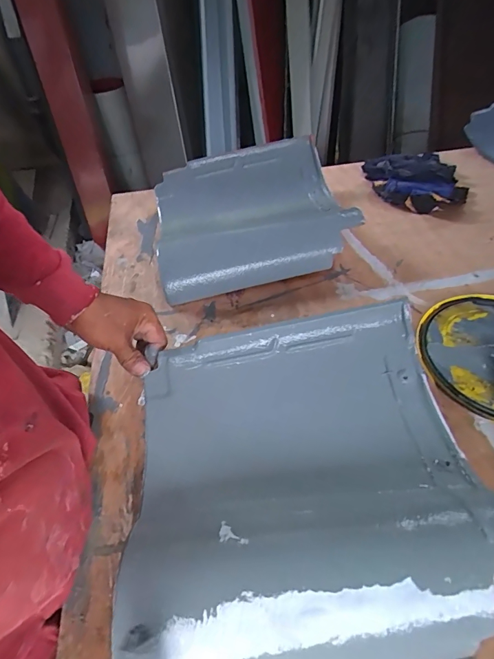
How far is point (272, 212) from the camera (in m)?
0.633
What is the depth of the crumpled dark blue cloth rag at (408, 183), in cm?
75.3
